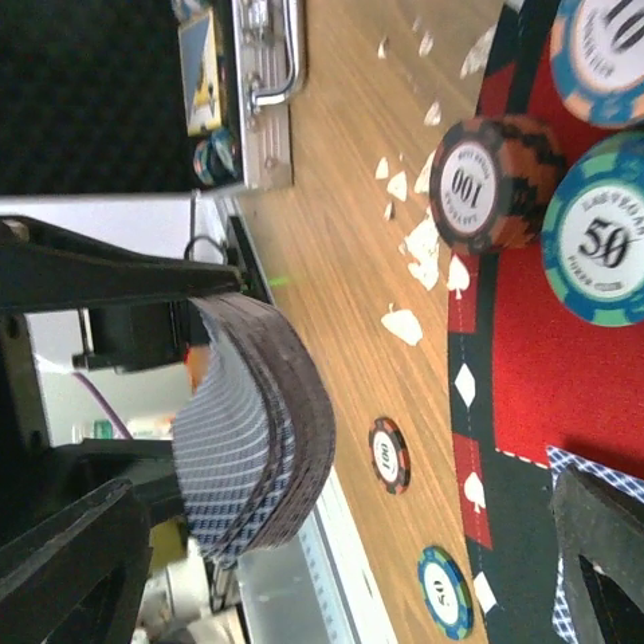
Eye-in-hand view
<question>How far left or right should I steer the arm to line up with the blue disc seen at column 623, row 57, in cm? Round it. Use a full sentence.</question>
<answer>For the fingers to line up with the blue disc seen at column 623, row 57, the hand should shift 6 cm to the right.</answer>
<question>After a 10 cm push forward along its pointing axis, is the end effector still shy of the blue disc seen at column 623, row 57?</question>
<answer>no</answer>
